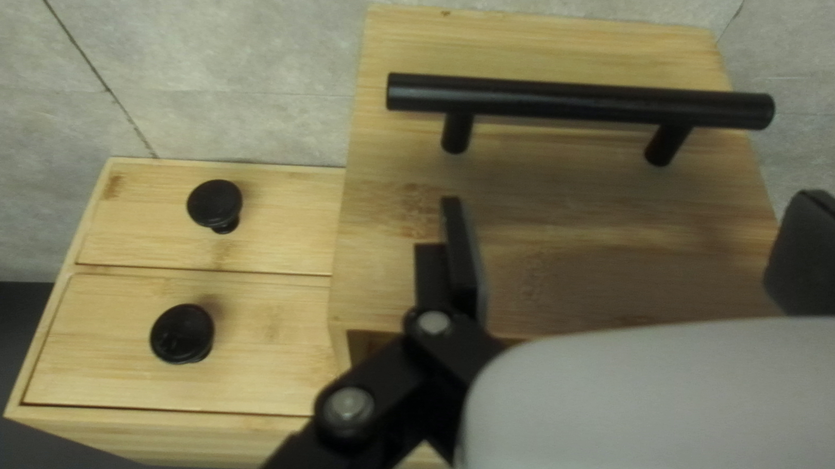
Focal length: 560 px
Check whether the round black knob at column 217, row 197 measures more than 19 mm from side to side. yes
The drawer at column 141, row 234 or the black handle at column 680, row 109, farther from camera? Reply in plain English. Of the drawer at column 141, row 234 and the black handle at column 680, row 109, the more remote from the camera is the drawer.
Give the depth of the round black knob at column 217, row 197 relative to the camera. In mm, please. Reply in plain English. From the viewpoint of this photo, the round black knob at column 217, row 197 is 319 mm away.
